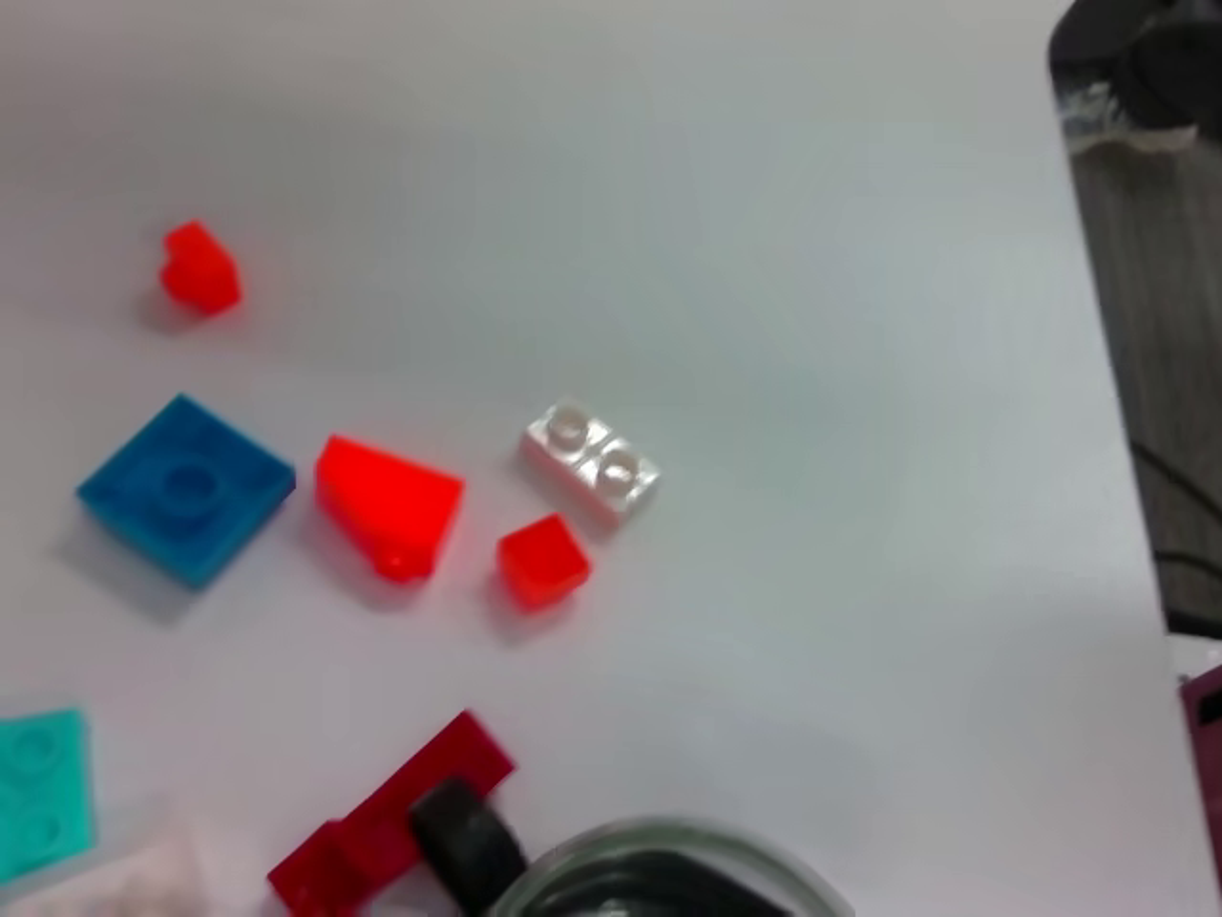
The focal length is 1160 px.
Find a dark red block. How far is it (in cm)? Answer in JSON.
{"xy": [392, 824], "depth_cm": 22.3}
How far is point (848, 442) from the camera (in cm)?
29.5
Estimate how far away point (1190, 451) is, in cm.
132.0
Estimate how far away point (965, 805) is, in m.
0.255
